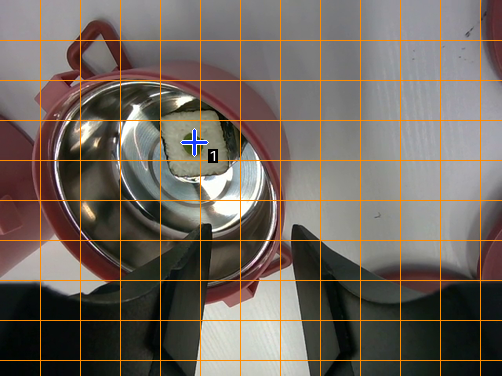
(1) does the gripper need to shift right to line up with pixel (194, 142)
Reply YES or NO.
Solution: NO
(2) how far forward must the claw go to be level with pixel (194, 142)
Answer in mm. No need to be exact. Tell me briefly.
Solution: Something like 63 millimetres.
